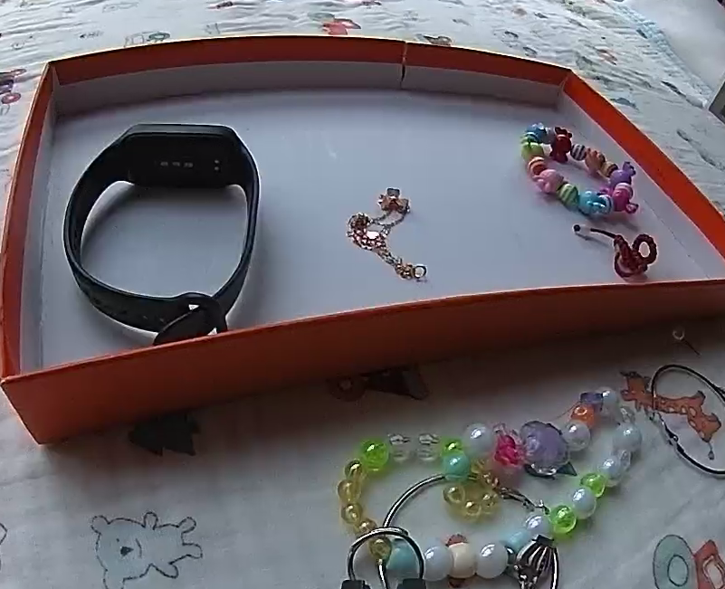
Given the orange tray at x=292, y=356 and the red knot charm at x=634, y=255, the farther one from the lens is the red knot charm.
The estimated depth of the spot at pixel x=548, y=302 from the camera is 0.163 m.
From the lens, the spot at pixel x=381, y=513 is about 0.131 m away.
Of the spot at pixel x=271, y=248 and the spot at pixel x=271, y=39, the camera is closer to the spot at pixel x=271, y=248.
